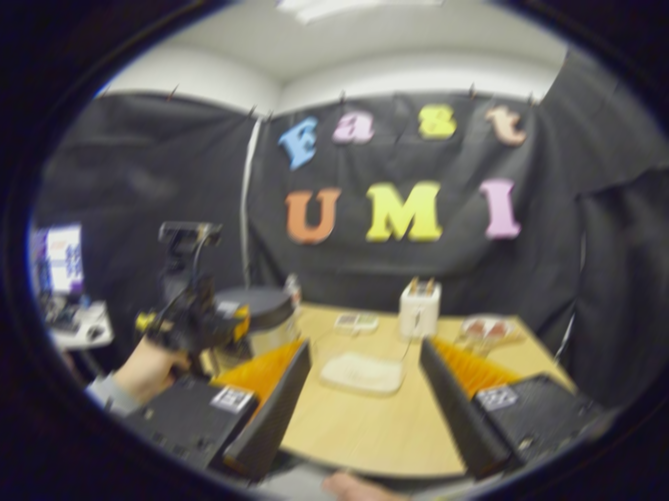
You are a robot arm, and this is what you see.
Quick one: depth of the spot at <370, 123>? Close to 104.6 centimetres.
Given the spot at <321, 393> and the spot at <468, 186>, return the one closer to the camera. The spot at <321, 393>, I think.
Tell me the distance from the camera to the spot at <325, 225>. It's 114.8 centimetres away.
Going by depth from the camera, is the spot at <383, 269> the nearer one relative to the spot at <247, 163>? yes
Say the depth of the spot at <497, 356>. It's roughly 41.6 centimetres from the lens.
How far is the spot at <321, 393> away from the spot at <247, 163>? Somewhere around 144.5 centimetres.
